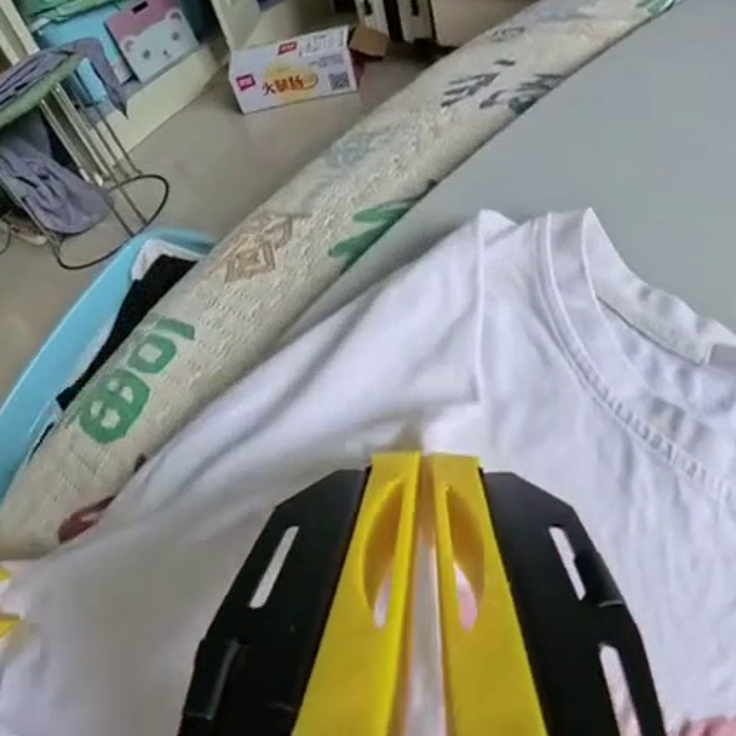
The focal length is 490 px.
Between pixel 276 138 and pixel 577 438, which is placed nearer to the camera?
pixel 577 438

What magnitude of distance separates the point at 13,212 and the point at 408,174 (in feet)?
7.52

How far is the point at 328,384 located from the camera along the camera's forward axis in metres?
0.27

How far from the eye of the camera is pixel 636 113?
15.62 inches

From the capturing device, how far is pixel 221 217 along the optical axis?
5.001 ft

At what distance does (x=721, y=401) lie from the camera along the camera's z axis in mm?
217

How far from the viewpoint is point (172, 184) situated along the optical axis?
174.1cm

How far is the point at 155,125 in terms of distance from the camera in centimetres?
210.4

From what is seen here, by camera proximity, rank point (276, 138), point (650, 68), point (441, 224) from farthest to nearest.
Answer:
1. point (276, 138)
2. point (650, 68)
3. point (441, 224)

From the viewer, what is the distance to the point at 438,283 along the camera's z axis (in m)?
0.29

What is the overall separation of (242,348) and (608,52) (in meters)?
0.54

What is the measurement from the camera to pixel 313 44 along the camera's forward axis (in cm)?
170.6

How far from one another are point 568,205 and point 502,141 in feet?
0.34

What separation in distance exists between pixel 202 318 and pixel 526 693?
359 mm

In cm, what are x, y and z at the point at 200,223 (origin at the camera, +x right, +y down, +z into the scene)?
(-54.0, -47.7, 153.5)

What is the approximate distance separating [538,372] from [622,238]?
13.5 cm

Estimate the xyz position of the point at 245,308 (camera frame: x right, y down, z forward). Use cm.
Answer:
(-9.1, -4.6, 36.5)

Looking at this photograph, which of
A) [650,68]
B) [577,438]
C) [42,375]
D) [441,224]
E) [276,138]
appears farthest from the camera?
[276,138]

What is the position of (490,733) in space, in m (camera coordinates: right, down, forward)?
(0.015, 0.048, 0.051)

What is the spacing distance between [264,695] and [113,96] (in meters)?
1.83

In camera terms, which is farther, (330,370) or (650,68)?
(650,68)

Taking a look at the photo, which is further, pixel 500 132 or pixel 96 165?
pixel 96 165

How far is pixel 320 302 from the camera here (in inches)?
12.61
